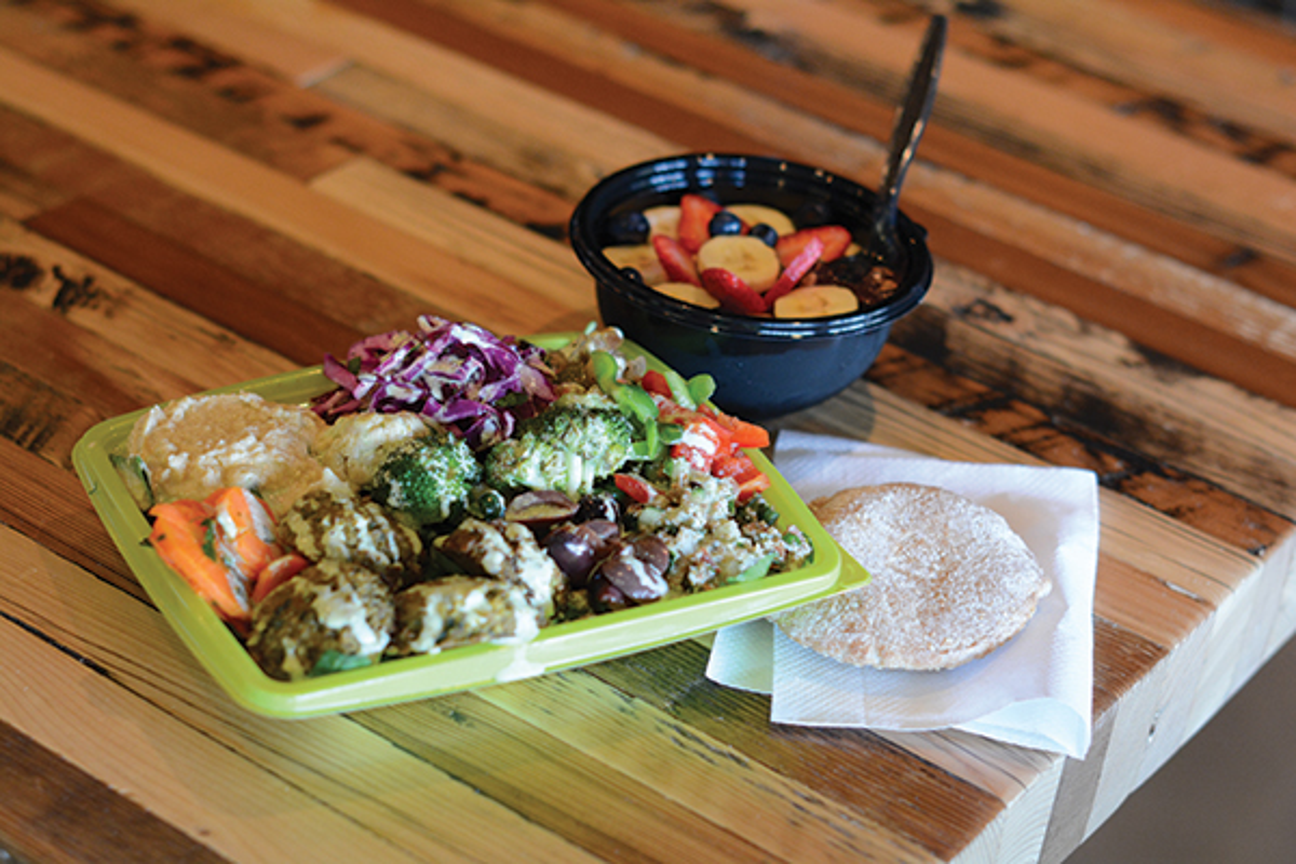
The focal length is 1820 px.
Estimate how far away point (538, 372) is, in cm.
69.9
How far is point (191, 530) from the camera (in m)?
0.603
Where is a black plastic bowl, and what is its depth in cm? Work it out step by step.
Pixel: (744, 340)
Endpoints: (575, 210), (882, 344)
Size in pixels = sqrt((882 - 575)^2 + (344 - 210)^2) = 335 px
Physical size ≈ 13.5 cm
Distance from the camera = focal length * physical size / size in pixels = 1820 * 13.5 / 335 = 73.3 cm
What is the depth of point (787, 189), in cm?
82.3
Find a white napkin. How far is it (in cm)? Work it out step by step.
Pixel: (979, 687)
Endpoints: (716, 640), (1091, 597)
Size in pixels = sqrt((1091 - 716)^2 + (640 - 597)^2) = 377 px
Physical size ≈ 13.8 cm
Distance from the camera = focal length * physical size / size in pixels = 1820 * 13.8 / 377 = 66.6 cm
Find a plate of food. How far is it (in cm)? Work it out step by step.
Pixel: (450, 517)
Endpoints: (106, 523), (806, 510)
Size in pixels = sqrt((806 - 106)^2 + (523 - 510)^2) = 700 px
Physical size ≈ 24.4 cm
Distance from the camera = focal length * physical size / size in pixels = 1820 * 24.4 / 700 = 63.4 cm
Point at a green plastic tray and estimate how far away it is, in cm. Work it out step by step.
Pixel: (454, 659)
Endpoints: (137, 575), (862, 582)
Size in pixels = sqrt((862 - 137)^2 + (582 - 575)^2) = 725 px
Physical size ≈ 24.1 cm
Distance from the camera = focal length * physical size / size in pixels = 1820 * 24.1 / 725 = 60.5 cm
